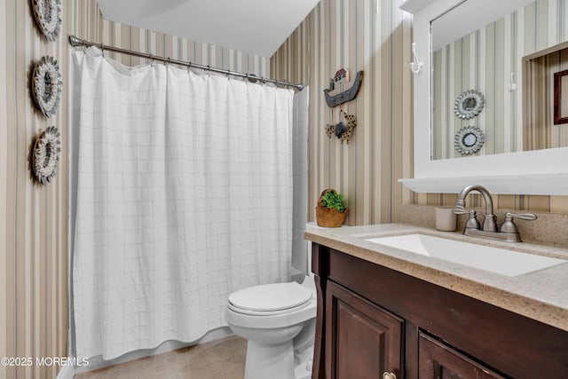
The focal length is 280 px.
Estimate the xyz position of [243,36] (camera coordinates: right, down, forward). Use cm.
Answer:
(-35, -131, 240)

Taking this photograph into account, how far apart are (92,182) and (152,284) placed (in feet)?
2.36

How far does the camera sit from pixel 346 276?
0.88 meters

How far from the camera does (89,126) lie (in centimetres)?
163

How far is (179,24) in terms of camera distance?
2236 millimetres

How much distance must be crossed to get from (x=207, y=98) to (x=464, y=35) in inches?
59.2

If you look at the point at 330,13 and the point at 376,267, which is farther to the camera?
the point at 330,13

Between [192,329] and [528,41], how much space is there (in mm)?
2212

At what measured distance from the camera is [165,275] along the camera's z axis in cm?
183

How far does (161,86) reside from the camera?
5.90ft

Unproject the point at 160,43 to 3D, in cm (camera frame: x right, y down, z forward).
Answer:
(-106, -124, 238)

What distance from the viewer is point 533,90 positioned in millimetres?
889

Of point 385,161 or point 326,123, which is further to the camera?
point 326,123

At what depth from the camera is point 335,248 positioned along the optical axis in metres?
0.89

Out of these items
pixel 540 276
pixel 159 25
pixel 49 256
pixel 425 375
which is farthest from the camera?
pixel 159 25

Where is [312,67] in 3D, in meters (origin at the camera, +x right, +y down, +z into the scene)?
(0.22, -0.92, 2.09)

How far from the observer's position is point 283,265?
2.18 meters

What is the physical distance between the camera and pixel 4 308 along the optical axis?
887 mm

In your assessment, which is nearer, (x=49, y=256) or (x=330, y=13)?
(x=49, y=256)

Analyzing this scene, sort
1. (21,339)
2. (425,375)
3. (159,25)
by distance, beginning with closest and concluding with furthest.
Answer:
(425,375)
(21,339)
(159,25)

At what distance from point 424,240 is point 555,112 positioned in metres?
0.55

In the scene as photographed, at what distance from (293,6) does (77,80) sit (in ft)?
4.97

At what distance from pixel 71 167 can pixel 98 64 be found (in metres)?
0.63
